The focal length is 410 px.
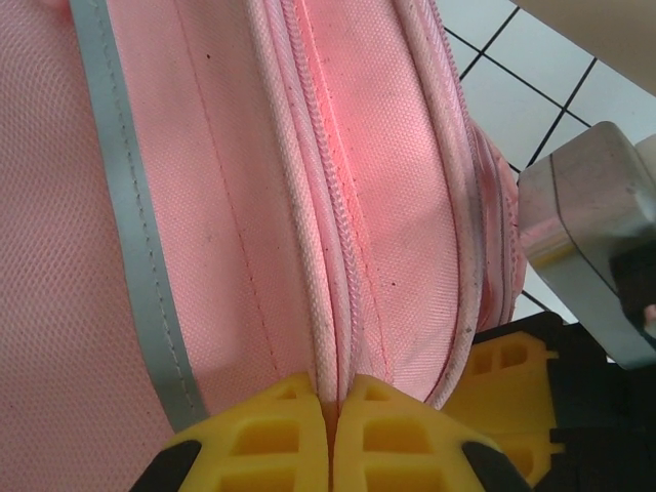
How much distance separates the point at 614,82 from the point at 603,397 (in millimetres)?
447

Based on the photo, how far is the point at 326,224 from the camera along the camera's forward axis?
0.070 meters

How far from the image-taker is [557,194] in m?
0.083

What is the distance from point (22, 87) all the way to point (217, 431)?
95mm

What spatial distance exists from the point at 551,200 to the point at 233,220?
0.227 ft

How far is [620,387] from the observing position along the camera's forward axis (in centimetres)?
10.7

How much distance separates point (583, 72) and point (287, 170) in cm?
48.3

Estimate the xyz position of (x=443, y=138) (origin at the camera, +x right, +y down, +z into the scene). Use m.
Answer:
(0.030, -0.028, 0.103)

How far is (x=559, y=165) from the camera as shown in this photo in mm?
91

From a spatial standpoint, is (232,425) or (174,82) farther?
(174,82)

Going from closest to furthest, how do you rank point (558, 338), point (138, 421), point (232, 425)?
1. point (232, 425)
2. point (138, 421)
3. point (558, 338)

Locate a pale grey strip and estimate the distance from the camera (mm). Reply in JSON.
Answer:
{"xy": [124, 205], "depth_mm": 95}

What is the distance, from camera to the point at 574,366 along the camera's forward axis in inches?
4.50

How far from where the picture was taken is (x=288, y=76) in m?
0.076

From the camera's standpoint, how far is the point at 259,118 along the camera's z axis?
7.4cm

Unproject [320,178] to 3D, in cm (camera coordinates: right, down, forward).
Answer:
(-0.1, -1.2, 7.2)

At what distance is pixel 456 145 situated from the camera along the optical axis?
103 mm

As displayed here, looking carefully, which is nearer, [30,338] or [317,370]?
[317,370]
